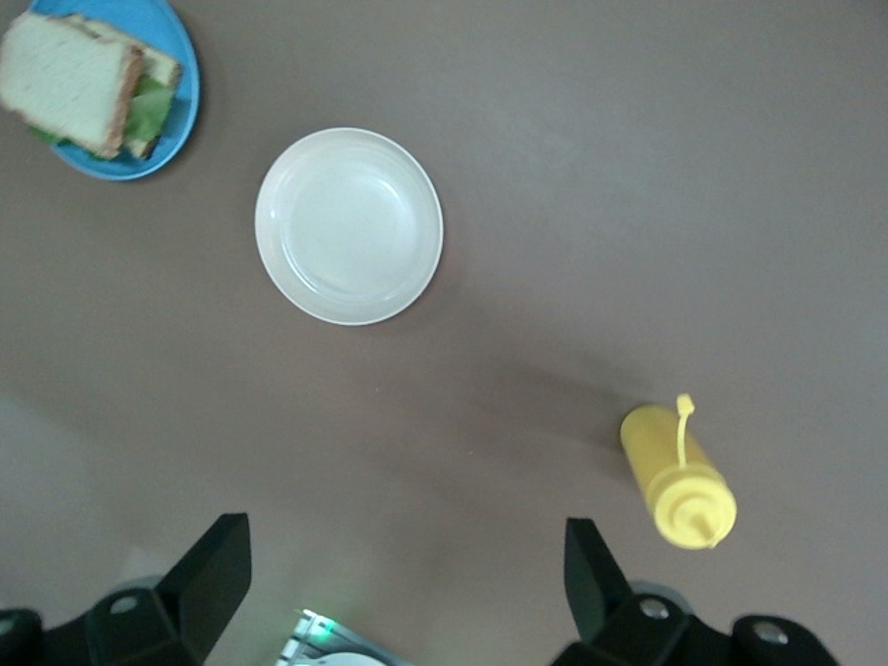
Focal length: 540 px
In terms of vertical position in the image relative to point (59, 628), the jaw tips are further up.
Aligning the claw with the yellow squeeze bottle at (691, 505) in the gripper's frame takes 7.9 in to the right and 3.9 in down.
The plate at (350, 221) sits 17.7 in from the gripper's fingertips.
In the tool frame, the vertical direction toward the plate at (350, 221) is up.
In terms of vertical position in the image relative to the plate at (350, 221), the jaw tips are further down.
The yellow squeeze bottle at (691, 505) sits 12.7 in from the gripper's fingertips.
